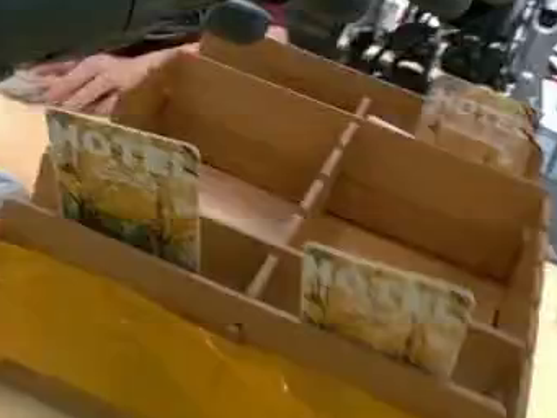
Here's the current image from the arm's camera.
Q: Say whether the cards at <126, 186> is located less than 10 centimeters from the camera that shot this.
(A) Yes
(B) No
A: (B)
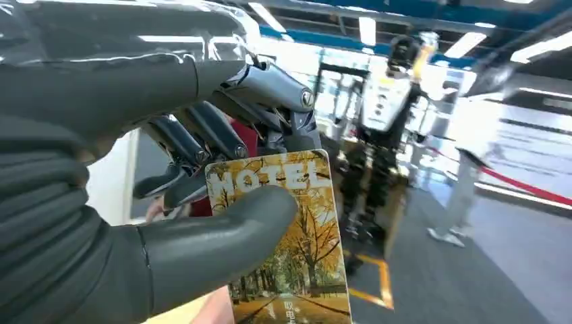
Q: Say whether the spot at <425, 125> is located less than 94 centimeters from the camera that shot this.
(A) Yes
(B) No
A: (B)
